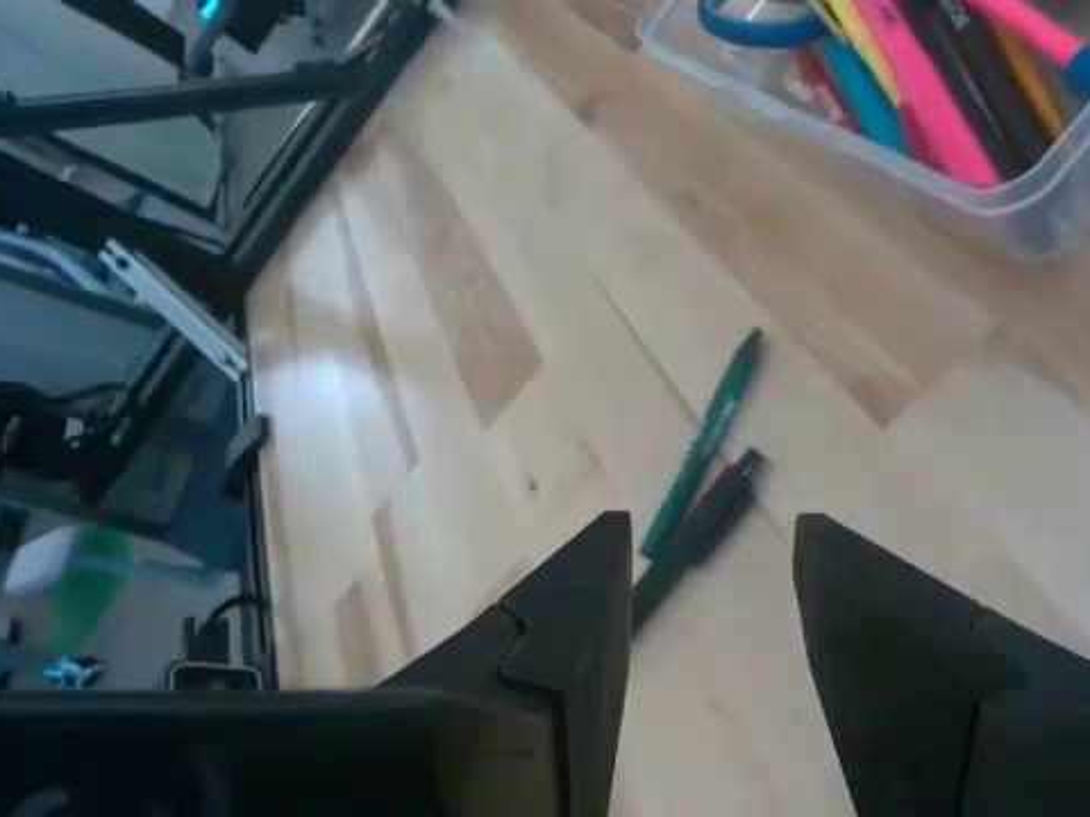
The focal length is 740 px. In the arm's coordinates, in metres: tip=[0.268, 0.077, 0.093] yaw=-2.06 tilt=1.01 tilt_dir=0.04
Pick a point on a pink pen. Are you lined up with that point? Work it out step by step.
Pink pen: at (957, 148)
Going straight down, the gripper lands at: (963, 645)
Offset right in the picture ≈ 0.031 m
Offset up in the picture ≈ 0.130 m
Picture right, in the arm's axes = (cos(yaw), sin(yaw)) = (cos(-2.06), sin(-2.06)) = (-0.470, -0.883)
Picture up, in the arm's axes = (-sin(yaw), cos(yaw)) = (0.883, -0.470)
Move = offset right × picture right + offset up × picture up = 0.031 × (-0.470, -0.883) + 0.130 × (0.883, -0.470) = (0.100, -0.088) m
New position = tip + move = (0.268, 0.077) + (0.100, -0.088) = (0.368, -0.011) m
Distance to move = √(0.100² + (-0.088)²) = 0.133 m
Lined up (within 0.02 m)? 0.133 ≥ 0.02, so no
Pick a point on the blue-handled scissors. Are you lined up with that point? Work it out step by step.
Blue-handled scissors: at (791, 32)
Going straight down, the gripper lands at: (963, 645)
Offset right in the picture ≈ -0.014 m
Offset up in the picture ≈ 0.217 m
Picture right, in the arm's axes = (cos(yaw), sin(yaw)) = (cos(-2.06), sin(-2.06)) = (-0.470, -0.883)
Picture up, in the arm's axes = (-sin(yaw), cos(yaw)) = (0.883, -0.470)
Move = offset right × picture right + offset up × picture up = -0.014 × (-0.470, -0.883) + 0.217 × (0.883, -0.470) = (0.198, -0.090) m
New position = tip + move = (0.268, 0.077) + (0.198, -0.090) = (0.466, -0.013) m
Distance to move = √(0.198² + (-0.090)²) = 0.217 m
Lined up (within 0.02 m)? 0.217 ≥ 0.02, so no
